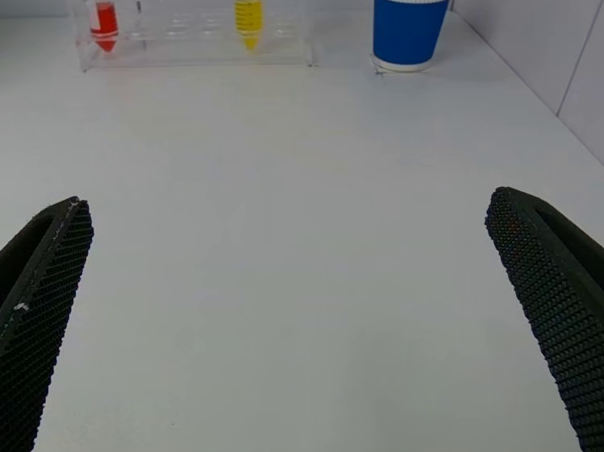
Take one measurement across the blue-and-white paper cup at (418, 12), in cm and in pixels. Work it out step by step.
Actual span ≈ 6.3 cm
Endpoints: (373, 12), (444, 13)
Span in the image = √((444 − 373)² + (13 − 12)²) = 71 px
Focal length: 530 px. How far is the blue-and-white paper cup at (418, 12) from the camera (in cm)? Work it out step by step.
Distance = focal length × actual span / span in the image = 530 × 6.3 / 71 = 47.0 cm
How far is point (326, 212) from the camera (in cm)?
34.4
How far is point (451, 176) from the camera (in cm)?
37.4
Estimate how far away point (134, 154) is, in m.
0.407
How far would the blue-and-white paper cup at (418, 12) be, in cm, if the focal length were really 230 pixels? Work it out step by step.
Distance = focal length × actual span / span in the image = 230 × 6.3 / 71 = 20.4 cm
